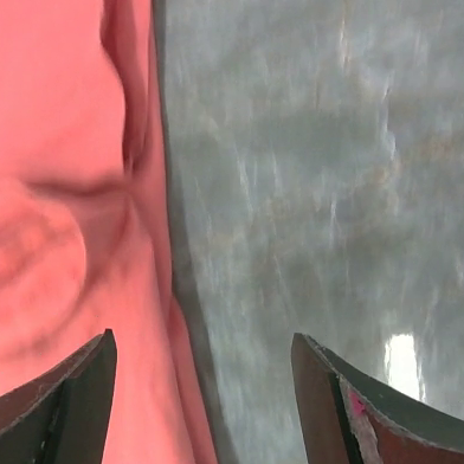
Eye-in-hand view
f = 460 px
Centering the tool tip on the cloth at pixel 0,208 calls for a sideways translation of 4.3 inches left.
